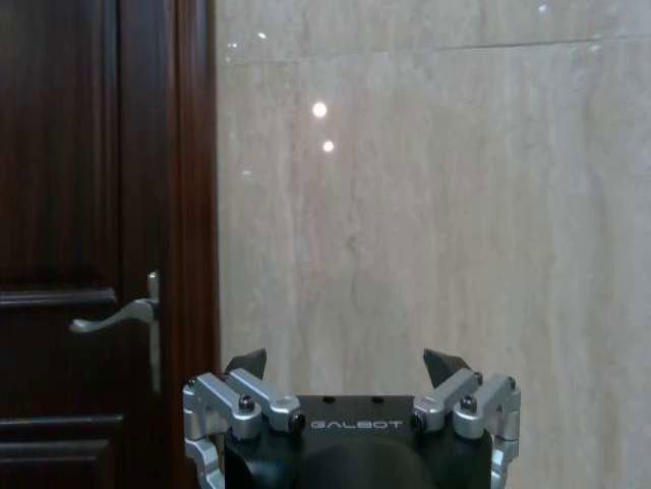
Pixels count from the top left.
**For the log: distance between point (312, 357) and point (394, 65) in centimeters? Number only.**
25.8

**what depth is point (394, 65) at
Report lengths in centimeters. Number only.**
36.5

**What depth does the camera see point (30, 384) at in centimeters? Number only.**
47.6

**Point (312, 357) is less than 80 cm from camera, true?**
yep

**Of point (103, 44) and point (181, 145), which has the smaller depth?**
point (181, 145)

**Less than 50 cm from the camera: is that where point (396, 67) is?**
yep

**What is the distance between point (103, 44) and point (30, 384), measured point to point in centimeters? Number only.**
38.8

